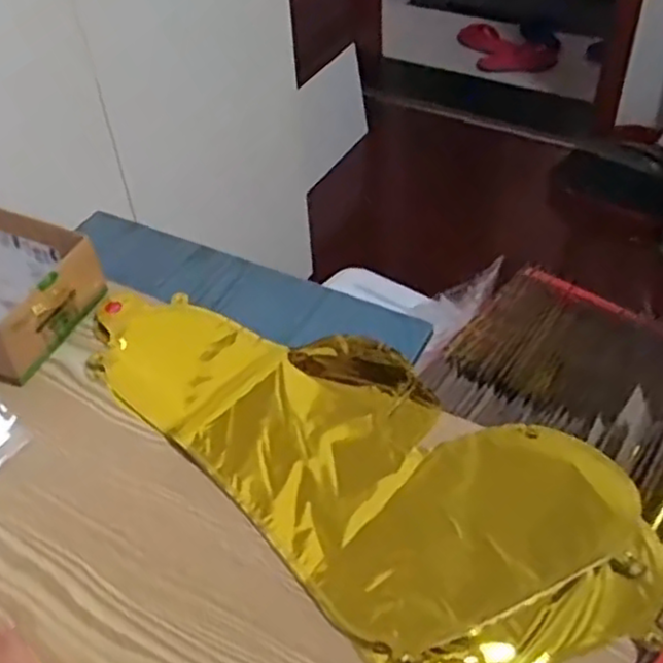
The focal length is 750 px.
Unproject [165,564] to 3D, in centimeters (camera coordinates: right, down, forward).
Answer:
(-11.2, 15.5, 50.9)

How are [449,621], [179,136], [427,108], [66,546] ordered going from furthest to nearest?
[427,108] → [179,136] → [66,546] → [449,621]

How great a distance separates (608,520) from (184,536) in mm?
282

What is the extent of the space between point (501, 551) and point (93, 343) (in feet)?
1.22

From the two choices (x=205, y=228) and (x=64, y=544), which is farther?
(x=205, y=228)

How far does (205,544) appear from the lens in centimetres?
51.6

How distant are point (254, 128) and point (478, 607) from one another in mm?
1347

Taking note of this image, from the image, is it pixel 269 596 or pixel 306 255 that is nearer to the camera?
pixel 269 596

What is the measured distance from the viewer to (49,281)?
0.62 metres

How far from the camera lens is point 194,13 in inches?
59.06

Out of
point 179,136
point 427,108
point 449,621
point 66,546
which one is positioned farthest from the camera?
point 427,108

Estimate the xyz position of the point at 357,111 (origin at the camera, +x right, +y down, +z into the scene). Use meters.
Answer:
(0.086, -0.728, 2.451)

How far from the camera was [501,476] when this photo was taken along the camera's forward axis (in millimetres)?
536

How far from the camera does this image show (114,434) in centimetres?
58.1

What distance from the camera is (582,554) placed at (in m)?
0.50

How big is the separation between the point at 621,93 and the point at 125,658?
6.748ft

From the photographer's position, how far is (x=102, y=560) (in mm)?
512

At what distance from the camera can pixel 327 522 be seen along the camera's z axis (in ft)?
1.70

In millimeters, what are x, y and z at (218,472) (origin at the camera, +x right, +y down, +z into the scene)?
(-82, 101, 550)

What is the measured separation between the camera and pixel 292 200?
174.6cm

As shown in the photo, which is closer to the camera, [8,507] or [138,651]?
[138,651]

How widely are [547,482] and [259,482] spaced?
198mm

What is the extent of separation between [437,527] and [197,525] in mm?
163
